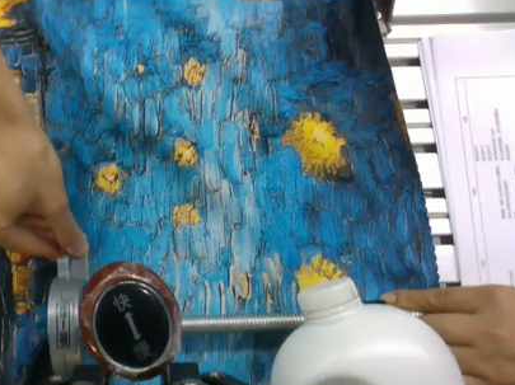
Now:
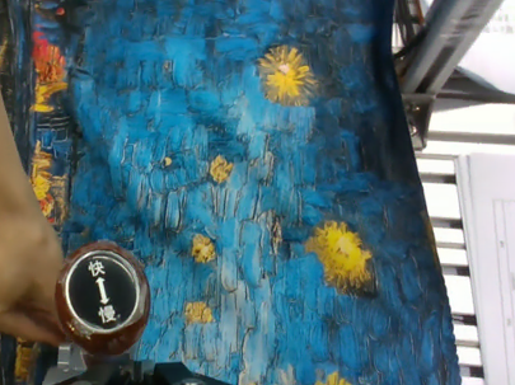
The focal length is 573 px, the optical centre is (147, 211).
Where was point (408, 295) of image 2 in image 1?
[381, 176]
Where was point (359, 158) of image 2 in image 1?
[328, 48]
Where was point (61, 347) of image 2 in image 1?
[59, 260]
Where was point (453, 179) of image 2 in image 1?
[417, 62]
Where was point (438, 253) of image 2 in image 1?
[408, 133]
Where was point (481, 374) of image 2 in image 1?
[451, 241]
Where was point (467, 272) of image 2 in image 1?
[434, 149]
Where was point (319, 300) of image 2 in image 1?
[299, 190]
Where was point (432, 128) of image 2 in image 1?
[396, 13]
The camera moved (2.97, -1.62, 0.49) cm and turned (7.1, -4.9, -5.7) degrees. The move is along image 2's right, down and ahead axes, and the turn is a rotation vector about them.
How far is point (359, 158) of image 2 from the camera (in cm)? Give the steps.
Match in image 1: (328, 48)
Lens distortion: small
With the camera's turn undone = (328, 48) rotated by (-7.1, 4.9, 5.7) degrees = (390, 140)
Parallax in x = 390 − 359 = 31 px
Pixels from centre = 390 − 147 = 243 px
Depth = (focal length × move right − pixels from centre × move ahead) / parallax = (573 × 2.97 − 243 × 0.49) / 31 = (1701.81 − 119.07) / 31 = 1582.74 / 31 = 51.1 cm
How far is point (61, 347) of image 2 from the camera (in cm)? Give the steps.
Match in image 1: (59, 260)
Lens distortion: small
With the camera's turn undone = (59, 260) rotated by (-7.1, 4.9, 5.7) degrees = (100, 325)
Parallax in x = 100 − 61 = 39 px
Pixels from centre = 100 − 147 = -47 px
Depth = (focal length × move right − pixels from centre × move ahead) / parallax = (573 × 2.97 − (-47) × 0.49) / 39 = (1701.81 − (-23.03)) / 39 = 1724.84 / 39 = 44.2 cm
